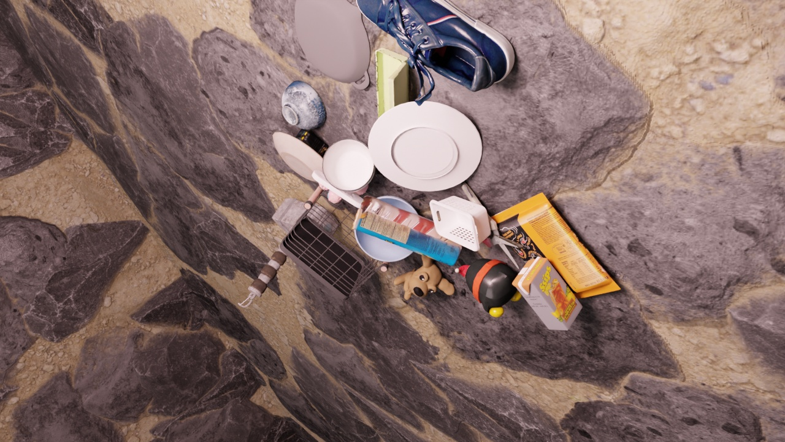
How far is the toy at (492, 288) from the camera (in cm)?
116.4
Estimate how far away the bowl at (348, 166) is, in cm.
122.6
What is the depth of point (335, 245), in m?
1.27
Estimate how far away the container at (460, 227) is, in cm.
109.6
